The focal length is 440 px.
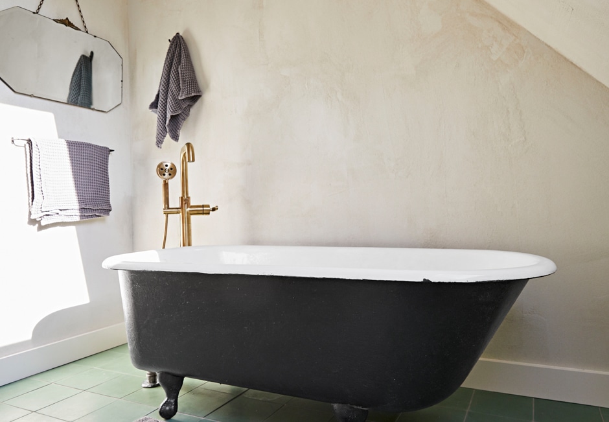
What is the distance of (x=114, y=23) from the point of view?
279cm

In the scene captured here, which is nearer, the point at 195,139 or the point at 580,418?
the point at 580,418

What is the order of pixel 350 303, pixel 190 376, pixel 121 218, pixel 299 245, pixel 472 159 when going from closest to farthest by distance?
pixel 350 303, pixel 190 376, pixel 472 159, pixel 299 245, pixel 121 218

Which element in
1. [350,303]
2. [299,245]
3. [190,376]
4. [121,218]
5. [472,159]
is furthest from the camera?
[121,218]

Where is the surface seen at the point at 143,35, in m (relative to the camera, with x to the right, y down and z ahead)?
(-1.05, -1.14, 2.84)

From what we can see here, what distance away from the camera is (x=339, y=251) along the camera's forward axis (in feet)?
6.48

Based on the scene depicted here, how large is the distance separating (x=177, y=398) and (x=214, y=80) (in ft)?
5.70

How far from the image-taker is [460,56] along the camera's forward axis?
1954 mm

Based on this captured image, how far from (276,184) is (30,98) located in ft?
4.42

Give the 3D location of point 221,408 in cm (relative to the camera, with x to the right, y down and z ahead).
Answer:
(-33, 79, 175)

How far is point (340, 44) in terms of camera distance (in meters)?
2.23

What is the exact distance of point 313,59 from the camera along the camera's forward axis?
229 centimetres

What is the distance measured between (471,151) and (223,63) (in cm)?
148

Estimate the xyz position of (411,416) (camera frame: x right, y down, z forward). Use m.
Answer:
(0.40, 0.77, 1.65)

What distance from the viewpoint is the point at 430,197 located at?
2010 mm

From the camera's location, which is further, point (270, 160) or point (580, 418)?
point (270, 160)

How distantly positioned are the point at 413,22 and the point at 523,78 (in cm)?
57

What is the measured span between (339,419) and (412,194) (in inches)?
42.5

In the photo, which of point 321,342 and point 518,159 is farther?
point 518,159

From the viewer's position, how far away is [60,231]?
94.1 inches

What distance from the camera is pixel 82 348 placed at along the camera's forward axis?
2.46 meters

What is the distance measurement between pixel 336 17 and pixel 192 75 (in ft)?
2.98

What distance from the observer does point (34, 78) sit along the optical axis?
2.28 metres
